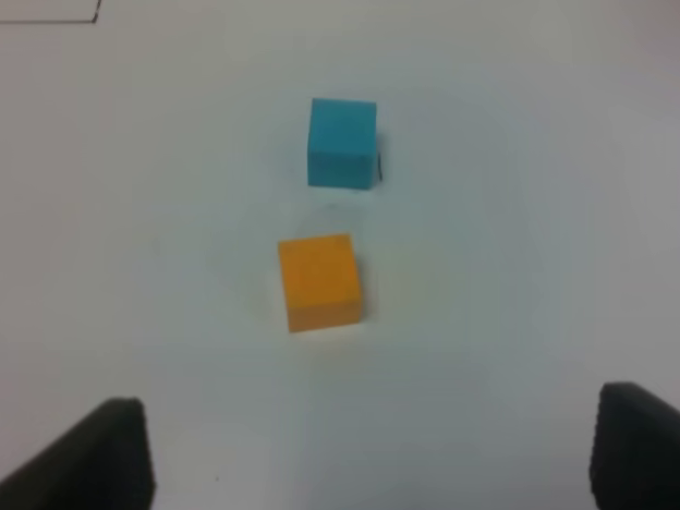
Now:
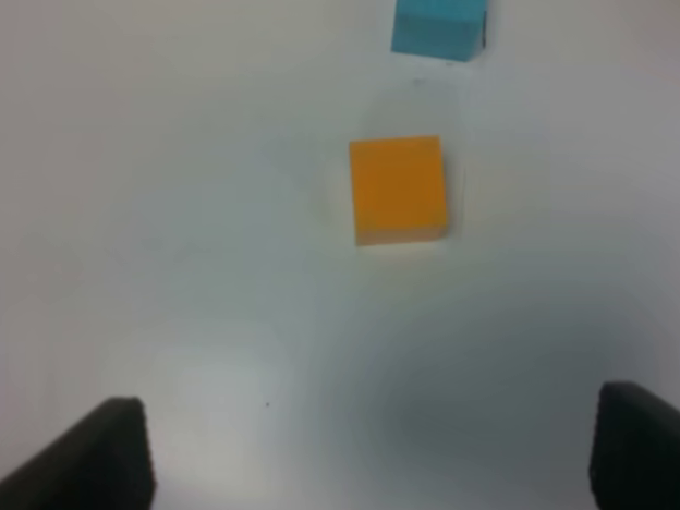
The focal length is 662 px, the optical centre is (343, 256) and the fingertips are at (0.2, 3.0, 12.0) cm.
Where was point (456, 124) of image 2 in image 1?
[364, 235]
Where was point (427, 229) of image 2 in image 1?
[347, 305]
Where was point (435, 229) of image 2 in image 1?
[354, 309]
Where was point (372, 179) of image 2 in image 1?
[298, 267]
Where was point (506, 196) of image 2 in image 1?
[410, 285]
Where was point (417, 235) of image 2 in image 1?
[340, 315]
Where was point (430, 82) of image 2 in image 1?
[340, 205]
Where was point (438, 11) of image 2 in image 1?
[340, 147]
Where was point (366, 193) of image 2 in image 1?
[294, 278]
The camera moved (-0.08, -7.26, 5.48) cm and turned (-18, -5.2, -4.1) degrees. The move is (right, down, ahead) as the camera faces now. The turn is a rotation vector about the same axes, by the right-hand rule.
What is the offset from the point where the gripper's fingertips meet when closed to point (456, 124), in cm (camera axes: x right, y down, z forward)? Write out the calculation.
In image 1: (364, 235)
Lens distortion: small
Without the rotation = (364, 235) rotated by (18, 5.2, 4.1) degrees = (438, 20)
Disparity in y = 20 - 124 = -104 px
Pixels from centre = 20 - 256 = -236 px
Depth = (focal length * move down - pixels from centre * move ahead) / disparity = (662 * (-7.26) - (-236) * 5.48) / (-104) = (-4806.12 - (-1293.28)) / (-104) = -3512.84 / (-104) = 33.8 cm
Right of the camera = (x - centre x) * depth / focal length = (456 - 343) * 33.8 / 662 = 5.8 cm
Down from the camera = (y - centre y) * depth / focal length = (124 - 256) * 33.8 / 662 = -6.7 cm
Offset = (right, down, depth) - fingertips = (5.8, -6.7, 33.8) - (0.2, 3.0, 12.0) = (5.6, -9.7, 21.8) cm
If I closed now, would that point be between the fingertips? no
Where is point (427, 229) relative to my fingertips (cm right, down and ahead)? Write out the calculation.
In image 1: (347, 305)
Lens distortion: small
Without the rotation = (347, 305) rotated by (18, 5.2, 4.1) degrees = (413, 96)
Disparity in y = 96 - 229 = -133 px
Pixels from centre = 96 - 256 = -160 px
Depth = (focal length * move down - pixels from centre * move ahead) / disparity = (662 * (-7.26) - (-160) * 5.48) / (-133) = (-4806.12 - (-876.8)) / (-133) = -3929.32 / (-133) = 29.5 cm
Right of the camera = (x - centre x) * depth / focal length = (427 - 343) * 29.5 / 662 = 3.7 cm
Down from the camera = (y - centre y) * depth / focal length = (229 - 256) * 29.5 / 662 = -1.2 cm
Offset = (right, down, depth) - fingertips = (3.7, -1.2, 29.5) - (0.2, 3.0, 12.0) = (3.5, -4.2, 17.5) cm
If I closed now, would that point be between the fingertips? no
